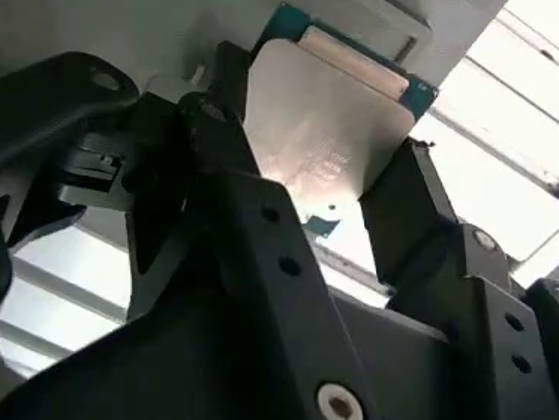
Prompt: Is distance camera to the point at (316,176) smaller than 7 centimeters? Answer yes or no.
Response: No

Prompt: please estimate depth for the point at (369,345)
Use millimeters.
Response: Approx. 85 millimeters

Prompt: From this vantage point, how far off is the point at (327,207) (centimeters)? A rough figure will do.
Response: Approx. 16 centimeters

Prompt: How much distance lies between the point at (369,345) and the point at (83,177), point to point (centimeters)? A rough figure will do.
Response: Approx. 6 centimeters

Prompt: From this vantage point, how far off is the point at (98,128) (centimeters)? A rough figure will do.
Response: Approx. 10 centimeters

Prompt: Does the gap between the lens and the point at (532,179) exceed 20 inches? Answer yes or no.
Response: No

